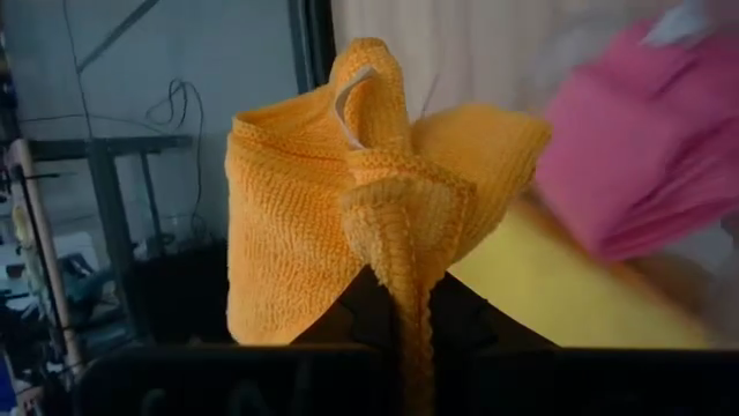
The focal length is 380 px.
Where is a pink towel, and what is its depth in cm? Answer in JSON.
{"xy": [637, 173], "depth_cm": 14.8}
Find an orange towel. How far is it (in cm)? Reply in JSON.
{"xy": [335, 171], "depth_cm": 10.7}
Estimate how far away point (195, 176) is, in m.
2.314
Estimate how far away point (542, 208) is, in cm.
19.1
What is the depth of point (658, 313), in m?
0.174
